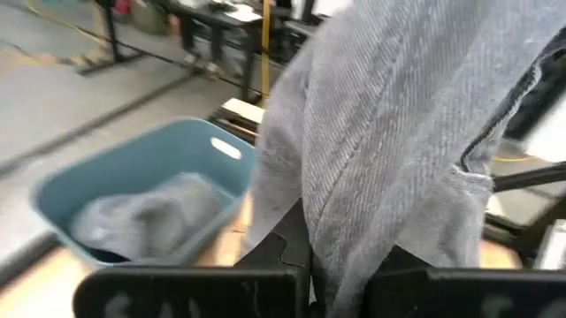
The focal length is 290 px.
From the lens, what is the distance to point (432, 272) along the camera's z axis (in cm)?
3.5

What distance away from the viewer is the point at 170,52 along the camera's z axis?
3.245 m

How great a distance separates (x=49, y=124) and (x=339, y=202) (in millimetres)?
2509

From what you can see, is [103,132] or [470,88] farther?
[103,132]

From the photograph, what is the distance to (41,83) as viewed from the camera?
2317 millimetres

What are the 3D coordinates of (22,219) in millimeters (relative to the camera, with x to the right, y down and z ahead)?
(-1274, 280, 1372)

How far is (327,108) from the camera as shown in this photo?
8.5cm

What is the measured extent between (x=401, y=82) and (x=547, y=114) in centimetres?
363.6

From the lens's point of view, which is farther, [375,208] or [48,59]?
[48,59]

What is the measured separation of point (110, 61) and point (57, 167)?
1.604 m

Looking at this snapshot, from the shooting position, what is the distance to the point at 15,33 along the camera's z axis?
2.910 m

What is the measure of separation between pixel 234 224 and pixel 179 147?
0.178 metres

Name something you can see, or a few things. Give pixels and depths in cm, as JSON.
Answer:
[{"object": "grey cloth", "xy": [399, 115], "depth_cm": 7.5}]

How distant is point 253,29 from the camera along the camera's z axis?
200.8cm

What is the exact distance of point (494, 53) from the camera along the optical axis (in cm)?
6.7

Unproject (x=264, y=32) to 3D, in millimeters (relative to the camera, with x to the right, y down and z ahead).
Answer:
(-155, -965, 2122)

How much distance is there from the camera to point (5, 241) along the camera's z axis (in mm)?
1273

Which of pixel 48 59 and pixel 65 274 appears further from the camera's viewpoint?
pixel 48 59
